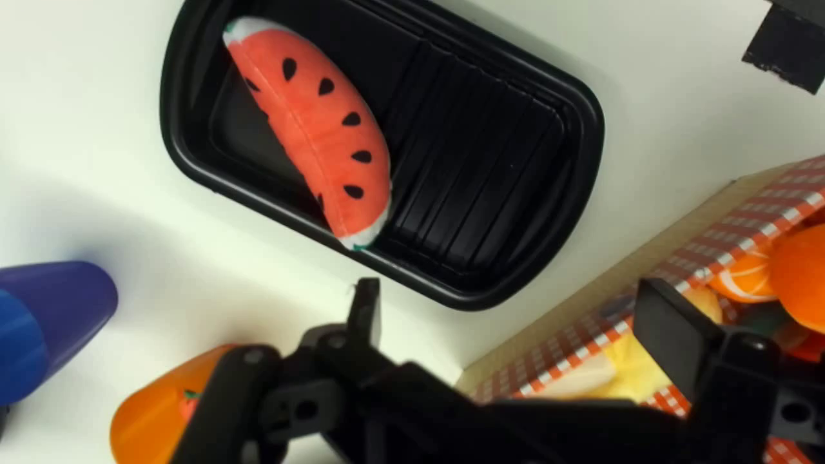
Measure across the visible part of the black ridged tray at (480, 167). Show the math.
Actual size ≈ 25.9 cm
Edges: (175, 23), (577, 222)
Size in pixels = √((577 - 175)² + (222 - 23)²) = 449 px
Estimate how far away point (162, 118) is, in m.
0.283
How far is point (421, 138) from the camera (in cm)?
30.1
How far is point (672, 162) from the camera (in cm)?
29.9
